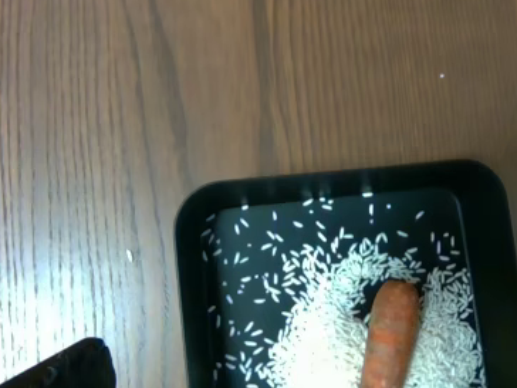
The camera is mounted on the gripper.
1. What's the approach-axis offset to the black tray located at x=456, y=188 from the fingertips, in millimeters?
200 mm
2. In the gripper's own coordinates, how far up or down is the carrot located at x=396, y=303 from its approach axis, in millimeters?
down by 95 mm
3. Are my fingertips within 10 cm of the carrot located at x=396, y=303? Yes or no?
no
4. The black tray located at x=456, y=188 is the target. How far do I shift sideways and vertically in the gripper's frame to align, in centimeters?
right by 8.7 cm, then down by 5.3 cm
